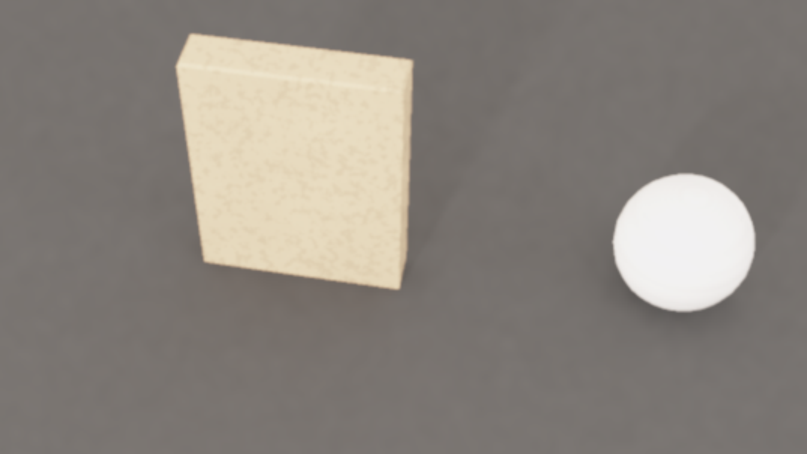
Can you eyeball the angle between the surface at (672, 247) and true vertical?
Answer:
40 deg
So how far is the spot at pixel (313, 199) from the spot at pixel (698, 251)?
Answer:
11.0 centimeters
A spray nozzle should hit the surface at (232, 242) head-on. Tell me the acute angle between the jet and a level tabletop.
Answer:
0 deg
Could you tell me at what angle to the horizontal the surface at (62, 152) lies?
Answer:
0 deg
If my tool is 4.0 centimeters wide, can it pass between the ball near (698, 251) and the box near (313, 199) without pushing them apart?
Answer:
yes
